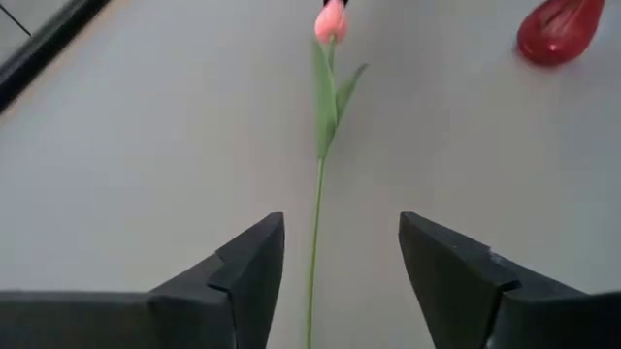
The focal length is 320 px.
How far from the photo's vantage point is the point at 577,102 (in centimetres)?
31.2

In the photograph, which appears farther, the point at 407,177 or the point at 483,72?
the point at 483,72

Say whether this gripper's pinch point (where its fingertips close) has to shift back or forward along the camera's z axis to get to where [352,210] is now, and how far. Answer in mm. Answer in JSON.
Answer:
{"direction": "forward", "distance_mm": 145}

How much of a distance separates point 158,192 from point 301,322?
15.7cm

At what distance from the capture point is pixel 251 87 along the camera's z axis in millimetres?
320

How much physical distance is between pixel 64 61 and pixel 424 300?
425mm

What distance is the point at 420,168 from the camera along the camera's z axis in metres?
0.275

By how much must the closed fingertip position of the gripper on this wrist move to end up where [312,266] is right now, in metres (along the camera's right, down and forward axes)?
(-0.010, 0.047, 0.124)

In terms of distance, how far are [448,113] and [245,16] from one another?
0.260m

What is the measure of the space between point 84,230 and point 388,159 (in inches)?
10.09

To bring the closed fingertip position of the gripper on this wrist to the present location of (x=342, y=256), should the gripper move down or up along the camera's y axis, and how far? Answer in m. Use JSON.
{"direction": "down", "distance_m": 0.040}

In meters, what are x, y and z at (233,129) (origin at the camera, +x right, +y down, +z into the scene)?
(-0.075, -0.045, 0.294)

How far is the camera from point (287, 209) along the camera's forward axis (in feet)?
0.838

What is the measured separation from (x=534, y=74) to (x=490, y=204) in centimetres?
17.4

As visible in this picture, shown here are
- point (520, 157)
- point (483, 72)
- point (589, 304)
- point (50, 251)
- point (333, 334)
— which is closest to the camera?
point (589, 304)

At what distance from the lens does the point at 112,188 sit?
0.869 feet

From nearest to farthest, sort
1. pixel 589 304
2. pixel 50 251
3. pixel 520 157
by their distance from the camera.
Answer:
1. pixel 589 304
2. pixel 50 251
3. pixel 520 157

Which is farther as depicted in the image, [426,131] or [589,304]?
[426,131]

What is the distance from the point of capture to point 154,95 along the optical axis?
1.035ft

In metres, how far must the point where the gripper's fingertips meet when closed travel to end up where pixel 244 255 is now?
0.045

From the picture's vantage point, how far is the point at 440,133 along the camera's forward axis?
29.3cm

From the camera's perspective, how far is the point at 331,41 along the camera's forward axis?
0.254m

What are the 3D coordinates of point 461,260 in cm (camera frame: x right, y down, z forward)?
(3.3, 1.9, 7.0)

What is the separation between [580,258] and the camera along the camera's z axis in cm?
23.7

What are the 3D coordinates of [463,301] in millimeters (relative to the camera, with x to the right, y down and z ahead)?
(33, 27, 69)

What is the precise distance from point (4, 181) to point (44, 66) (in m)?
0.143

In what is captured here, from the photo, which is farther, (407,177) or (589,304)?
(407,177)
